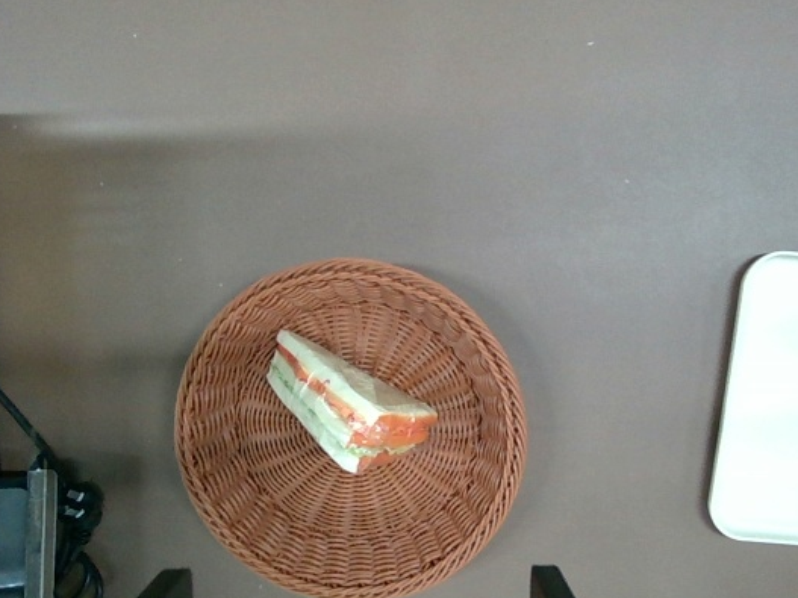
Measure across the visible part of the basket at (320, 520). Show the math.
True span: about 29.4 cm
Edge pixels: (176, 430), (526, 430)
Apparent span = 526 - 176 = 350 px
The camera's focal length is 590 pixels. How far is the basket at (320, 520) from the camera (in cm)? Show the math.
Distance from the camera = focal length * true span / apparent span = 590 * 29.4 / 350 = 49.6 cm
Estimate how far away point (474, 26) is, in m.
0.505
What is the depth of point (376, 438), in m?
0.440
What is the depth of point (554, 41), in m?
0.505
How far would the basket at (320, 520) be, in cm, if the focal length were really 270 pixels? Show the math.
Distance from the camera = focal length * true span / apparent span = 270 * 29.4 / 350 = 22.7 cm
